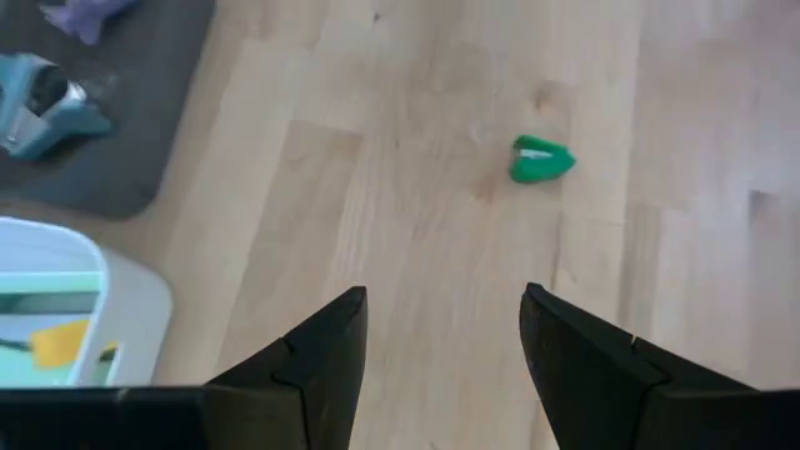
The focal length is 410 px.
Which is it in the photo: is the blue stapler at 48,113 up or down from the white bin at 51,255?
up
Would you say the blue stapler at 48,113 is to the right of my fingertips? (Y/N)
N
If the gripper stays perfectly still, does the white bin at 51,255 have to move to the right to line up with it? (Y/N)
Y
